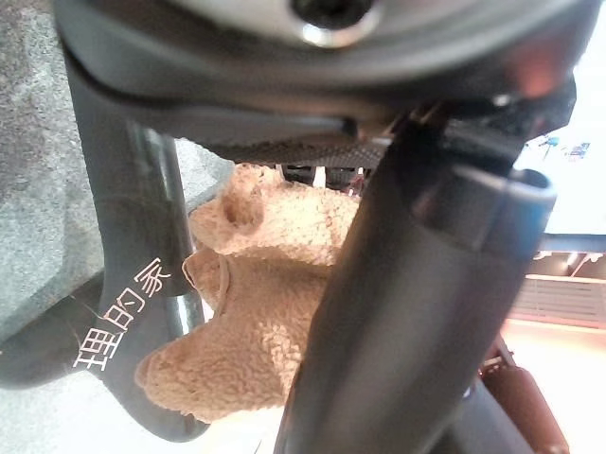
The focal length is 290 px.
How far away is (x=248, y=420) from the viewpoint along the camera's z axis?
0.097m

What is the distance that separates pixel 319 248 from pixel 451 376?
0.054 metres

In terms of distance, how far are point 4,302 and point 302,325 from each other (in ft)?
1.721

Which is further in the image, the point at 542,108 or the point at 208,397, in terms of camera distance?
the point at 208,397

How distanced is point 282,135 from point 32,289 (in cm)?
55.2

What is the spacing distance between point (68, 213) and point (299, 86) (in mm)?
567

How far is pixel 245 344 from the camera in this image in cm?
9.8

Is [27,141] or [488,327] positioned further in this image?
[27,141]

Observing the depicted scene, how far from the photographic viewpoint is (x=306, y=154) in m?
0.075

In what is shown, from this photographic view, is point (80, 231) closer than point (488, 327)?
No

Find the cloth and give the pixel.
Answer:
(257, 322)

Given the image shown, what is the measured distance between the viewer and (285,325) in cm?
9.7

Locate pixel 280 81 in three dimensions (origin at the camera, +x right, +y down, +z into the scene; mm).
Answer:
(-6, -27, 49)

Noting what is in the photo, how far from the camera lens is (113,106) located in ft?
0.181

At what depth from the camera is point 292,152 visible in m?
0.073

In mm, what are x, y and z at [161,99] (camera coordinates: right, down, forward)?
(-29, -25, 53)

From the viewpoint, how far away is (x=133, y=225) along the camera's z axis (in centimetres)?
23.6

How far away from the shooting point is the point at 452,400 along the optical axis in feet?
0.208
